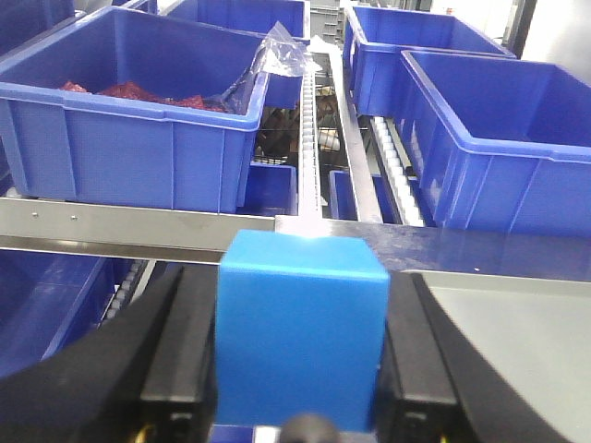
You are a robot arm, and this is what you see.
Q1. What's the distance to the blue block at (x=300, y=331) from the camera position?
1. 9 centimeters 2. 15 centimeters 3. 6 centimeters
A1. 1

Q2. For this image, determine the depth of the shelf at (x=138, y=225).
1. 28 centimeters 2. 18 centimeters 3. 43 centimeters 4. 65 centimeters
A2. 4

Q3. Is it the case that the spot at pixel (x=129, y=176) is closer to the camera than the spot at pixel (x=180, y=268)?
1. Yes 2. No
A3. 2

Q4. The spot at pixel (x=337, y=117) is how far from the camera?
1. 104 centimeters 2. 64 centimeters
A4. 1

Q5. camera to the spot at pixel (x=237, y=238) distance pls
1. 6 centimeters 2. 10 centimeters
A5. 2

Q6. Now determine: the spot at pixel (x=126, y=296) or the spot at pixel (x=447, y=159), which is farther from the camera?
1. the spot at pixel (x=126, y=296) 2. the spot at pixel (x=447, y=159)
A6. 1

Q7. Not the pixel distance, the real one: how far is the shelf at (x=138, y=225) from the blue block at (x=300, y=331)?
1. 60 centimeters 2. 108 centimeters
A7. 1

